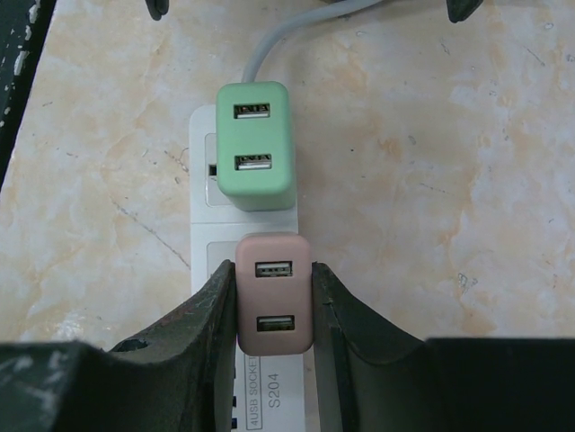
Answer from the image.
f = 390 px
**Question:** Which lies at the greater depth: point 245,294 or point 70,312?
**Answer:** point 70,312

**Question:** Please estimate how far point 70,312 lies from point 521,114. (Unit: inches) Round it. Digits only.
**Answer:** 11

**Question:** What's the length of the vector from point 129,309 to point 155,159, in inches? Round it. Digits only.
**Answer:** 3

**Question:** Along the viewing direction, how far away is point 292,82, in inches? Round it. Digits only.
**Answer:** 9

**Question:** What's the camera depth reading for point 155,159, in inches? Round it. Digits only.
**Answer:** 9

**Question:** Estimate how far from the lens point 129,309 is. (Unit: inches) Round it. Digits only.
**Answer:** 8

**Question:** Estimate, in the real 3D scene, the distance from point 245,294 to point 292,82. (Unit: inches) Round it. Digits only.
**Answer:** 6

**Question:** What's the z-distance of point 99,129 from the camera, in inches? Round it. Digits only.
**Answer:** 9

